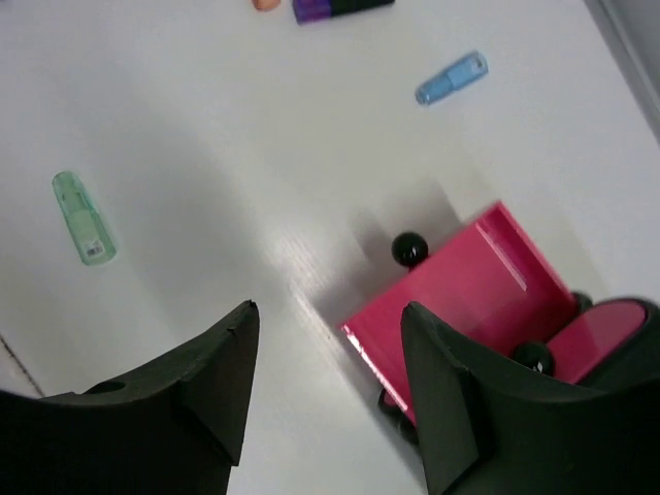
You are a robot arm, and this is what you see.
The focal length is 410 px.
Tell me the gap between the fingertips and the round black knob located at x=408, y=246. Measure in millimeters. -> 192 mm
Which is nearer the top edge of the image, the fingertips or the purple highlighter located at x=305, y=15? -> The purple highlighter located at x=305, y=15
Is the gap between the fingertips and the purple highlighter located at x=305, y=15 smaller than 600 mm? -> Yes
